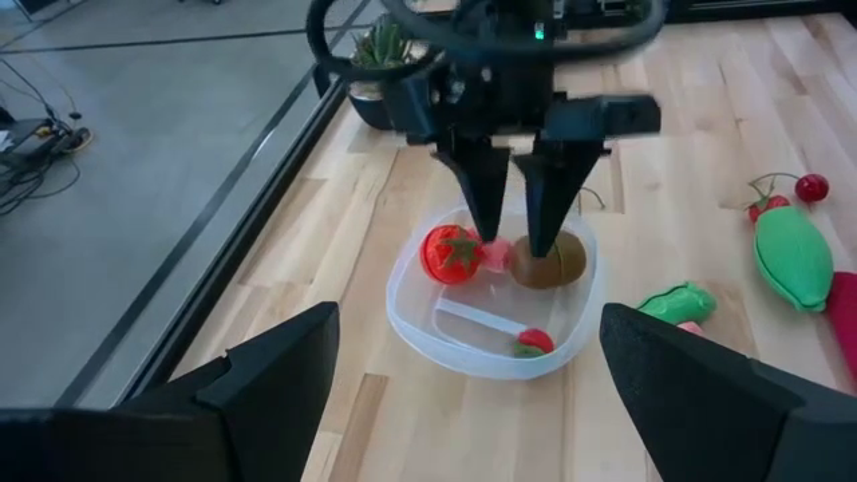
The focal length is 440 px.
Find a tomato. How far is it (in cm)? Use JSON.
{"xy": [450, 249], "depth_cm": 38.0}
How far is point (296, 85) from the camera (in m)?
2.706
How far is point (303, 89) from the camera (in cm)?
265.4
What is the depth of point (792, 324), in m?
0.342
